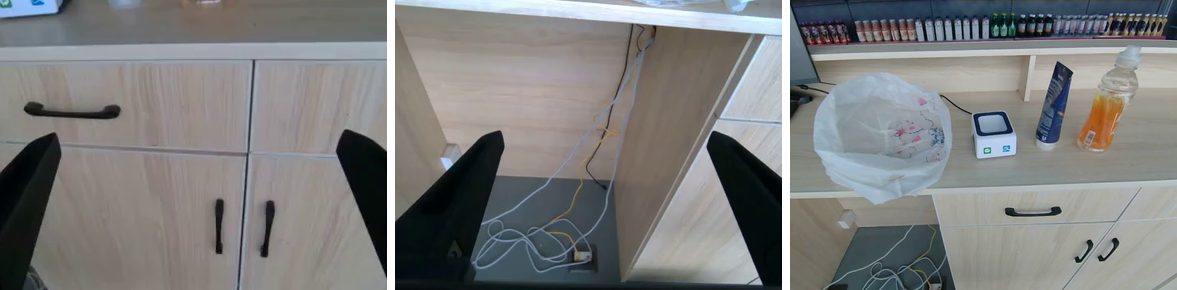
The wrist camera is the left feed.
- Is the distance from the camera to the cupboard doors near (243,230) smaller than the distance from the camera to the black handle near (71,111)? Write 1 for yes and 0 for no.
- 0
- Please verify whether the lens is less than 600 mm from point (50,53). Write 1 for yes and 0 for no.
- 1
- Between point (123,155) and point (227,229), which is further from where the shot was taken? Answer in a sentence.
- The farther one is point (227,229).
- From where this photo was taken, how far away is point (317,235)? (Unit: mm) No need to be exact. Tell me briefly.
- Approximately 561 mm.
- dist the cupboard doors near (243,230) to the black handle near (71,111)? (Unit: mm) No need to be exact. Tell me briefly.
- About 323 mm apart.
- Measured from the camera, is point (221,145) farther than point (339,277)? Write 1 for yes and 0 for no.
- 0
